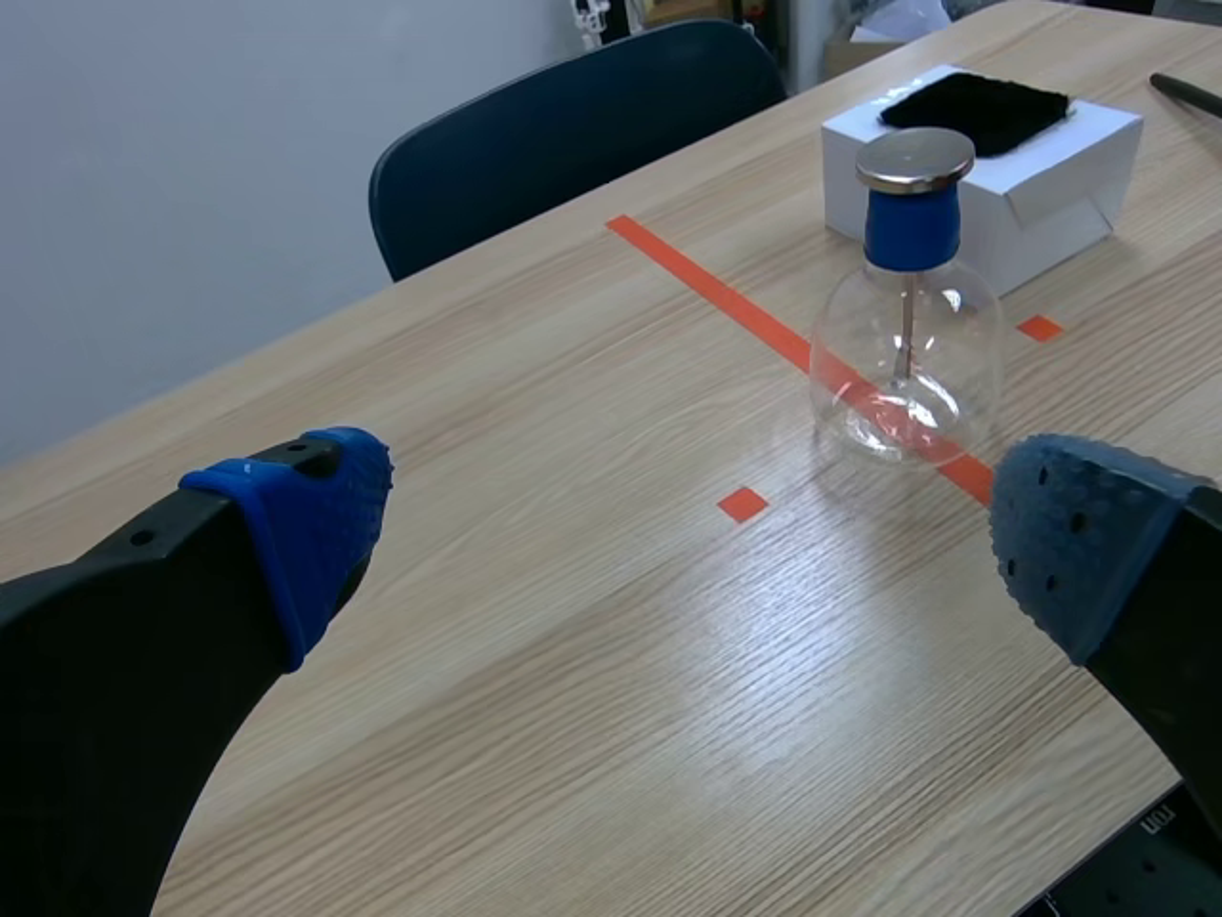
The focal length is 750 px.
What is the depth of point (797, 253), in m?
0.548
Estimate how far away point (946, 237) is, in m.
0.318
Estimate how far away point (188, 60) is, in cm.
133.3
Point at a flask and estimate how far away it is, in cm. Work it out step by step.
Position in the image: (905, 342)
Opposite edges: (906, 130), (906, 467)
Apparent span = 467 - 130 = 337 px
Actual span ~ 15.8 cm
Depth = focal length * actual span / apparent span = 750 * 15.8 / 337 = 35.2 cm
